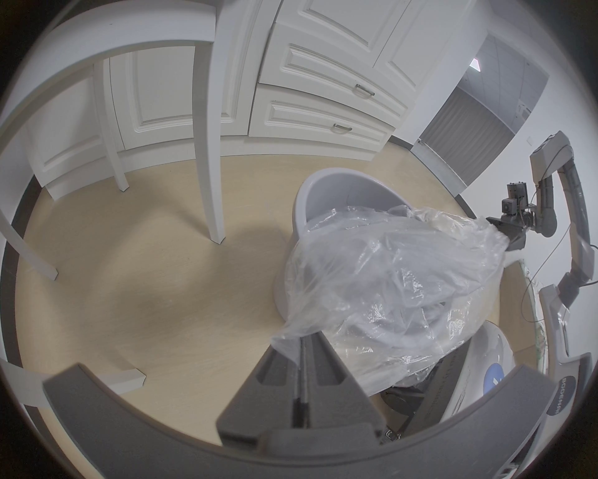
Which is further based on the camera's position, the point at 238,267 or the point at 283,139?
the point at 283,139

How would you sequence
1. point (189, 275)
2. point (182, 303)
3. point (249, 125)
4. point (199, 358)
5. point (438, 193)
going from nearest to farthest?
point (199, 358) < point (182, 303) < point (189, 275) < point (249, 125) < point (438, 193)

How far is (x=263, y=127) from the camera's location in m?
0.477

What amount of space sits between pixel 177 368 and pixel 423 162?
2981 mm

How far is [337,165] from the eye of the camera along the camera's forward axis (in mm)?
731

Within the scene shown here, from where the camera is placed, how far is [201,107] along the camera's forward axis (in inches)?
4.92

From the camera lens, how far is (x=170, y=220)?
32.9 cm

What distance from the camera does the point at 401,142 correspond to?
1.694 meters

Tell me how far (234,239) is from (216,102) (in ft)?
0.927

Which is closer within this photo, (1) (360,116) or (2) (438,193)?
(1) (360,116)

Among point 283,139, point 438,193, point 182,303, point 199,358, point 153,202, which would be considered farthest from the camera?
point 438,193

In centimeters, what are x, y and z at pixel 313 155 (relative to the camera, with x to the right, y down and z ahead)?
(7.0, -40.0, 70.3)

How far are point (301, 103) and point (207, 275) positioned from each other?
59.0 cm

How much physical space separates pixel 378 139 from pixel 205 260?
98.6 cm

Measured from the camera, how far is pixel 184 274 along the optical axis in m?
0.282

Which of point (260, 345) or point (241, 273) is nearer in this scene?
point (260, 345)

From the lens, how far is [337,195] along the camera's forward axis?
0.773ft

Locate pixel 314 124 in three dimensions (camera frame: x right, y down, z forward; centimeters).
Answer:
(6.2, -45.3, 54.6)

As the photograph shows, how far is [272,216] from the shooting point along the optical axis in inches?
17.15

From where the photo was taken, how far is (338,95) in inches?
17.69

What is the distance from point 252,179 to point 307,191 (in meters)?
0.401

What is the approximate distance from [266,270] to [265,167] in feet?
1.266

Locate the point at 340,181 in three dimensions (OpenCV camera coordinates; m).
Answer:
(0.060, -0.083, 0.217)
